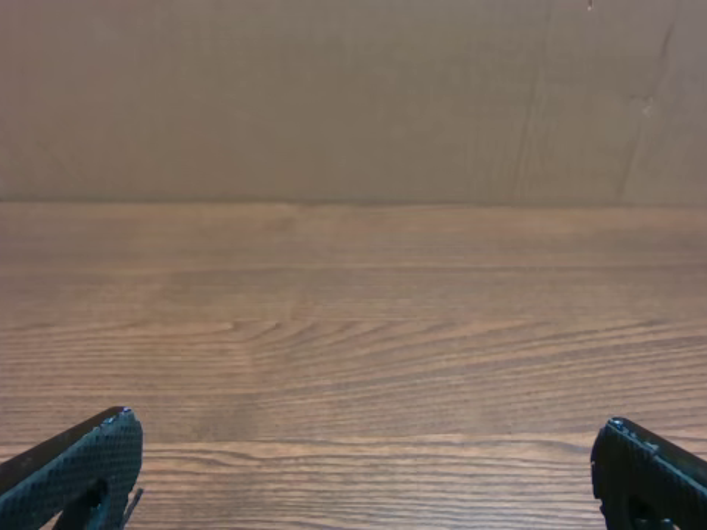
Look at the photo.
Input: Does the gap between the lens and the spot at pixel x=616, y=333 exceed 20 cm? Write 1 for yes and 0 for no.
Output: 1
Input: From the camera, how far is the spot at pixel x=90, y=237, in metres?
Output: 0.528
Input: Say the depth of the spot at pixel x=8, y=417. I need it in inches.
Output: 12.3
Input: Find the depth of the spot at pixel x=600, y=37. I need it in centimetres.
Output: 51.7
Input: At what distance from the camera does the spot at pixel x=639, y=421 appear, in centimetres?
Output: 30.9
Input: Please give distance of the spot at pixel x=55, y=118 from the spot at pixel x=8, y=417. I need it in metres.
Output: 0.385
